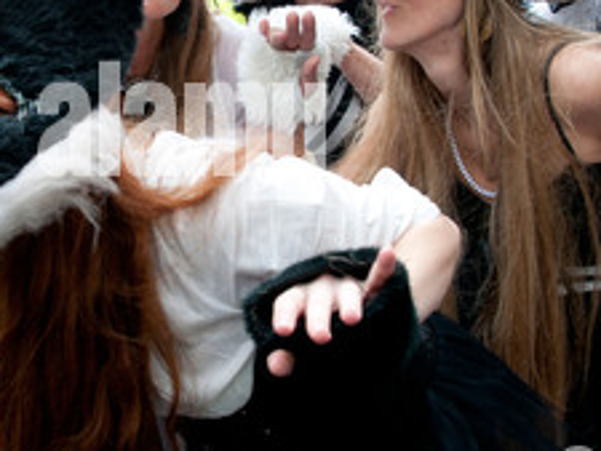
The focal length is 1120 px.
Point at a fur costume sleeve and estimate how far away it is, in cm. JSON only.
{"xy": [287, 68], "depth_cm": 195.6}
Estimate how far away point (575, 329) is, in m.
1.75
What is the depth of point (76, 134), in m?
1.29
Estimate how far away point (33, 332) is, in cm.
136.4
